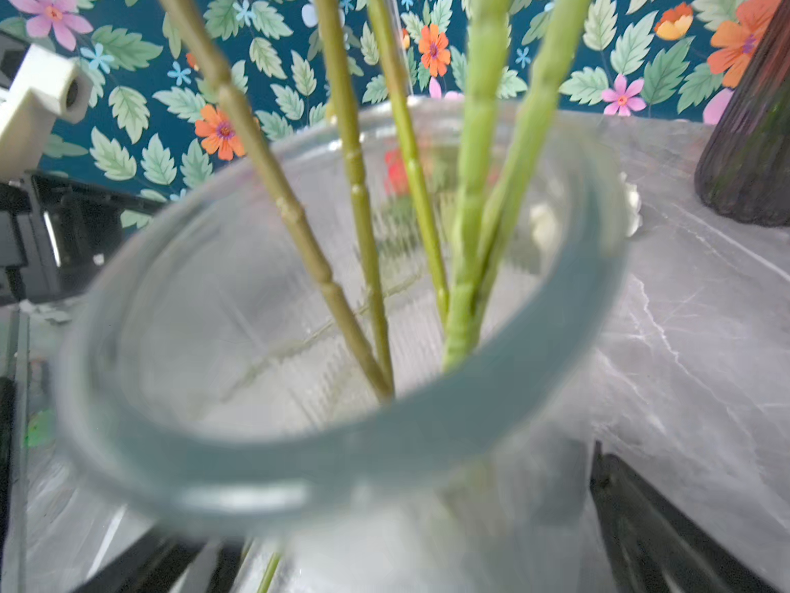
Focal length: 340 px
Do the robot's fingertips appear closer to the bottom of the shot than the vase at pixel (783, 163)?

Yes

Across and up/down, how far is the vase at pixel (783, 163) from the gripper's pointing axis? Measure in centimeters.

Right 27.7 cm; up 4.2 cm

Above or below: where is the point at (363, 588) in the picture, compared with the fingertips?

Below

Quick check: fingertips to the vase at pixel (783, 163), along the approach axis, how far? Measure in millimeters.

Around 204 mm

